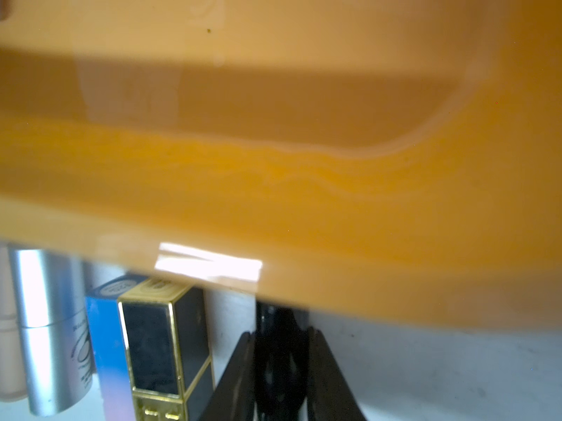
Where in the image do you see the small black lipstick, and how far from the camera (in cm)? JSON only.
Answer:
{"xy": [279, 364], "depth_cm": 7.6}

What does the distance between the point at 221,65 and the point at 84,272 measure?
0.105 m

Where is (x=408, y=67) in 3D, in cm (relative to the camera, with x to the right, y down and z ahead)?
(3.9, -4.1, 7.4)

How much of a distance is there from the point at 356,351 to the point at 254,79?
4.07 inches

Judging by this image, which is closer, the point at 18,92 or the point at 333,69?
the point at 333,69

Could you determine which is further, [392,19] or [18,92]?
[18,92]

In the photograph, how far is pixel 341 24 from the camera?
0.074 meters

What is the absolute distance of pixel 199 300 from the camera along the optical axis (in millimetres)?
97

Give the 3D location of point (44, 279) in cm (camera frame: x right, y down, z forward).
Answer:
(-9.7, 2.7, 9.5)

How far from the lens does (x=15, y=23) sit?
9.2 cm

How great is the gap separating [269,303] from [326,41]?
0.269 feet

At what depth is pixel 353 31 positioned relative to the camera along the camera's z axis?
0.074 m

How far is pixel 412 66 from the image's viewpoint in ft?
0.241

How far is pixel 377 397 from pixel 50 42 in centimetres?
18.5

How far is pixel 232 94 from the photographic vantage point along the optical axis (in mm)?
84

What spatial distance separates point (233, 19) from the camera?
7.9cm

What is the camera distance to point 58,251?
91mm
